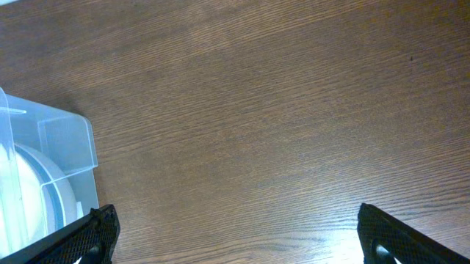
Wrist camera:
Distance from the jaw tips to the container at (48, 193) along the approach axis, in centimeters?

13.6 cm.

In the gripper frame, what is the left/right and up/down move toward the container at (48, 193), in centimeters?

Left: 20.6 cm, then down: 10.0 cm.

